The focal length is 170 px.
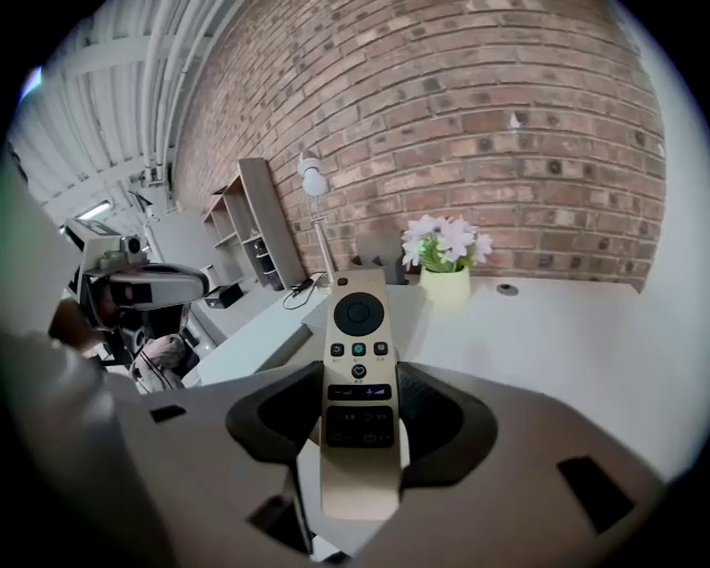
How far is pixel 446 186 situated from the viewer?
0.367 meters

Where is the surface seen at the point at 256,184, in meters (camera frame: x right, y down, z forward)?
(-0.431, -0.414, 0.578)

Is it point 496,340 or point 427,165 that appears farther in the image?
point 427,165

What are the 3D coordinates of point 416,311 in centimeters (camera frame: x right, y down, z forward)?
(11.5, 5.7, 32.8)

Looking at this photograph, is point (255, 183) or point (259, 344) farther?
point (255, 183)

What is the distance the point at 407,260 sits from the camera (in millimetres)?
355

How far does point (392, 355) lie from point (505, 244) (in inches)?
18.57

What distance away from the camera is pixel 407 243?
35.9 cm

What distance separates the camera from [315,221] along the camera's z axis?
51.6cm

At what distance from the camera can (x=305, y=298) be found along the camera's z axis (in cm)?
58.3

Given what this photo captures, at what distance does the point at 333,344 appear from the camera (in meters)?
0.103

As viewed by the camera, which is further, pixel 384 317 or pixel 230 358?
pixel 230 358

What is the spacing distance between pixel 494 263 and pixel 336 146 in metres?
0.589

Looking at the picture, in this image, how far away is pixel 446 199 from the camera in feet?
1.257

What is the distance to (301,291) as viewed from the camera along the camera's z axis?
64.0 centimetres

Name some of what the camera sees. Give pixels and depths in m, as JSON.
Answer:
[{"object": "remote", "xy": [359, 354], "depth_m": 0.099}]

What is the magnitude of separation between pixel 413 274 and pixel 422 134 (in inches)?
15.86

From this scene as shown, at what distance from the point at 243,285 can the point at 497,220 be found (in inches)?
54.13
